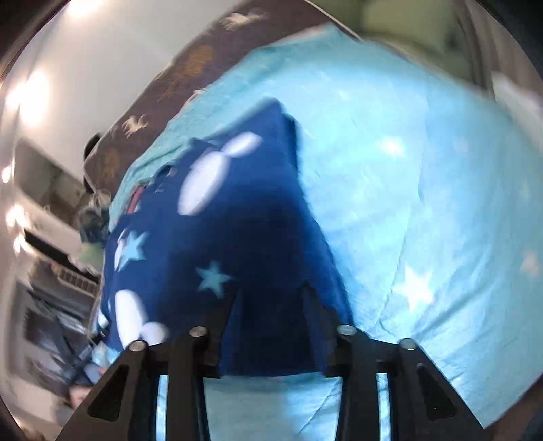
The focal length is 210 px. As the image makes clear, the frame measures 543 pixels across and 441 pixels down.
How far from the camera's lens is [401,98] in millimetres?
158

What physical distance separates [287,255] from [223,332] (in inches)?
2.34

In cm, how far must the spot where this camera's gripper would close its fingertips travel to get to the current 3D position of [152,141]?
122.8

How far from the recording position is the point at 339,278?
0.118 metres

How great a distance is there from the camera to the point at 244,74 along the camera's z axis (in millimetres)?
659

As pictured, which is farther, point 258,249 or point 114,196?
point 114,196

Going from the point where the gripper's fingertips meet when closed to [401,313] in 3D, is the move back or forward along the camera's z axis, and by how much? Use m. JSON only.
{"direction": "back", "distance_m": 0.038}

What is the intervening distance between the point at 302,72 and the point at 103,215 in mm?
1423

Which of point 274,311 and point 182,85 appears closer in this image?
point 274,311

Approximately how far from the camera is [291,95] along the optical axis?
29.8 cm

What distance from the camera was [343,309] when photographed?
10.6 centimetres

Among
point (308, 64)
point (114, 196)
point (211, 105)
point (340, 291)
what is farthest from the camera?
point (114, 196)

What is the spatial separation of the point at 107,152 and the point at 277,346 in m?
1.695

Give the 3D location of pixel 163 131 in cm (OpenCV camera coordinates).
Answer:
(-55.7, -54.1, 85.3)

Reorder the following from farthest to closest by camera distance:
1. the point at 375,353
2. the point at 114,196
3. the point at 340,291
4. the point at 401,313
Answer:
the point at 114,196 → the point at 340,291 → the point at 401,313 → the point at 375,353

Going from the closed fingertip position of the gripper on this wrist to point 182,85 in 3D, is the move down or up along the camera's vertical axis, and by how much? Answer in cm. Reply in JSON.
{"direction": "up", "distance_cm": 86.1}

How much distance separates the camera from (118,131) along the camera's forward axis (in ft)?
3.369

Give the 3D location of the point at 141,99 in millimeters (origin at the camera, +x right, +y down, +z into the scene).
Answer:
(-875, -925, 950)

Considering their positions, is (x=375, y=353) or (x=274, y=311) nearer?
(x=375, y=353)

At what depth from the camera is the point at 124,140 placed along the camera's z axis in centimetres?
103.3

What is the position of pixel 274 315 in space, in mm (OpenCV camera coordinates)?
(1, 43, 111)

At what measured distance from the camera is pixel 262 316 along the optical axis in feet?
0.369

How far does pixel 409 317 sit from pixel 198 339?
102 millimetres

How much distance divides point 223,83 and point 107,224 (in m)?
1.125

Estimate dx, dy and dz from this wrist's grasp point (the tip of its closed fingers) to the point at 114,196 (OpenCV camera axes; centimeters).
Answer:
(-112.6, -33.7, 102.0)

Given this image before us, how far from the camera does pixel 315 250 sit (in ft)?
0.396
